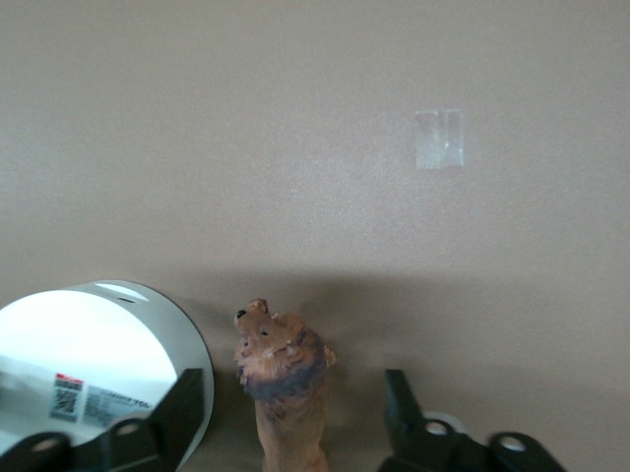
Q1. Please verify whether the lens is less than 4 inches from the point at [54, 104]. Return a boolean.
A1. False

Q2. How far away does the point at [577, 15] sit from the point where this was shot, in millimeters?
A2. The point at [577, 15] sits about 185 millimeters away.

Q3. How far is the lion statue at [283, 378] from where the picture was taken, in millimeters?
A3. It's about 133 millimeters away.

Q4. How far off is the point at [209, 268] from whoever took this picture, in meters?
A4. I'd say 0.205 meters.

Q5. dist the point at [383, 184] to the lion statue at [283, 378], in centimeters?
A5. Around 10.9 centimeters, point to point.

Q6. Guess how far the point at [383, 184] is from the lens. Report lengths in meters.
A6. Estimated at 0.196 meters.

